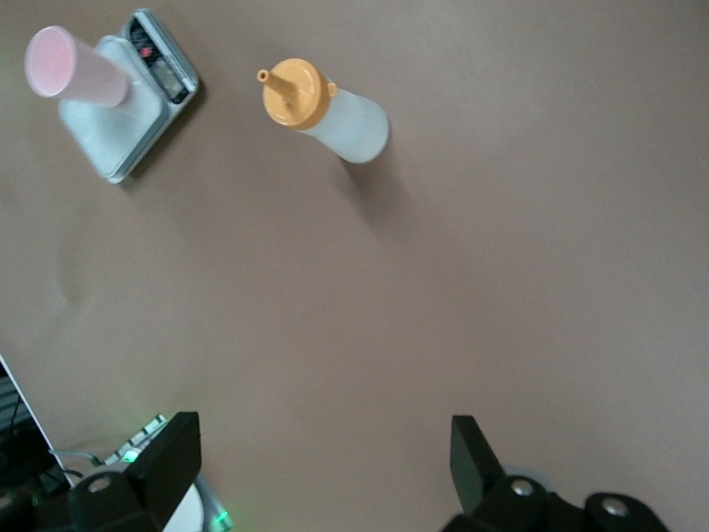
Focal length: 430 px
Question: If a robot wrongly reported which side of the cup at (64,69) the orange cap at (299,91) is on, what did it report, left or right?
Answer: left

Question: Someone told to hand over the left one of the cup at (64,69) and the orange cap at (299,91), as seen in this photo, gives the cup at (64,69). Was that wrong?
Answer: no

